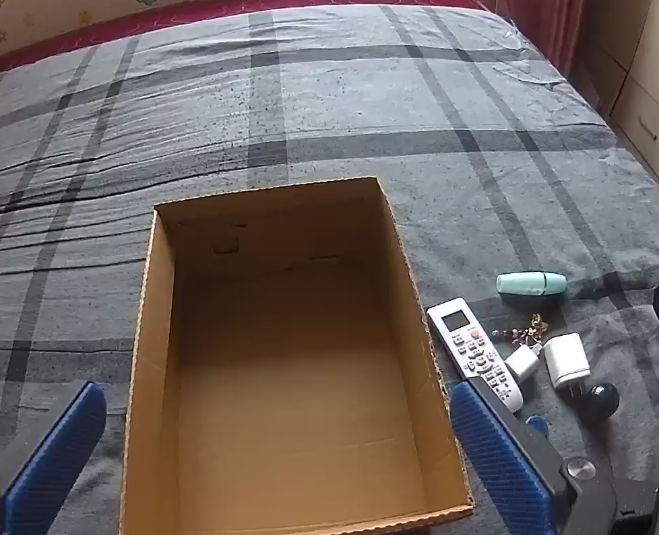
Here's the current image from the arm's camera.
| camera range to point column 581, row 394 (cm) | 36.4 |
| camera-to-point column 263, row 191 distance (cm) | 37.6 |
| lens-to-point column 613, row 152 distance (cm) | 59.9 |
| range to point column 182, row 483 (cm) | 31.6 |
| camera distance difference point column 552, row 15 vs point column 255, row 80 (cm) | 35.1 |
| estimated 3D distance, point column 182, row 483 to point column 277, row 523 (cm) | 9.2 |
